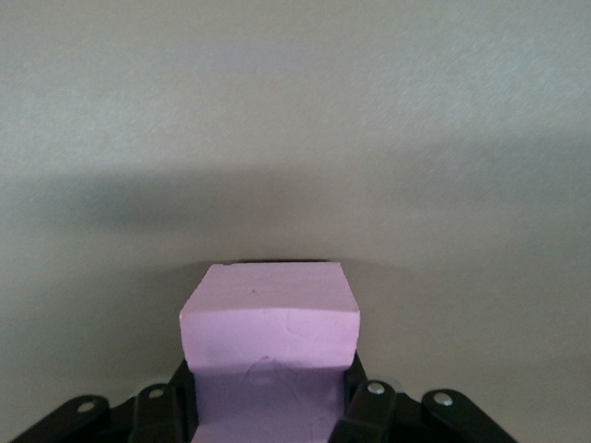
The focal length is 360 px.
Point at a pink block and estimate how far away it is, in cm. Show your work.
Pixel: (270, 329)
Edge pixels: (184, 354), (353, 351)
Apparent span = √((353 - 184)² + (354 - 351)²) = 169 px
Actual span ≈ 5.7 cm
Depth = focal length × actual span / apparent span = 360 × 5.7 / 169 = 12.1 cm
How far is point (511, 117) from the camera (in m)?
0.167
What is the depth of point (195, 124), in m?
0.177
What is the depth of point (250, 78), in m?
0.170
